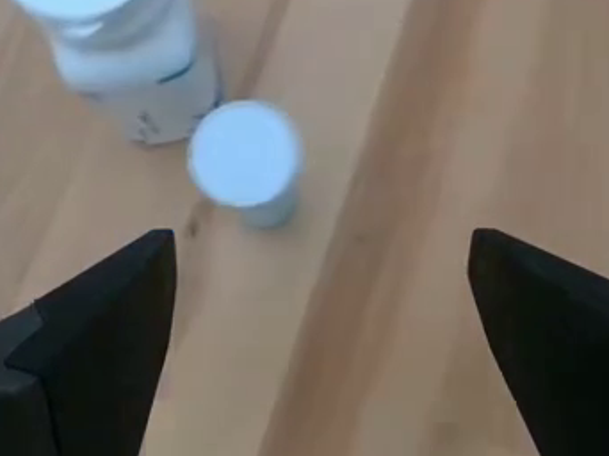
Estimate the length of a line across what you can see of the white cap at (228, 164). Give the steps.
True size ≈ 2.6 cm
Endpoints: (189, 164), (301, 164)
Apparent size = 301 − 189 = 112 px
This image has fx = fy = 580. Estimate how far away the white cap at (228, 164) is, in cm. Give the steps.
Distance from the camera = focal length × true size / apparent size = 580 × 2.6 / 112 = 13.5 cm
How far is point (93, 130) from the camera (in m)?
0.205
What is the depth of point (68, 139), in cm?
20.5
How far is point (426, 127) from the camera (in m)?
0.197
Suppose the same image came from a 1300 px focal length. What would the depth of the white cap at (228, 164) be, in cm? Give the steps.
Distance from the camera = focal length × true size / apparent size = 1300 × 2.6 / 112 = 30.2 cm
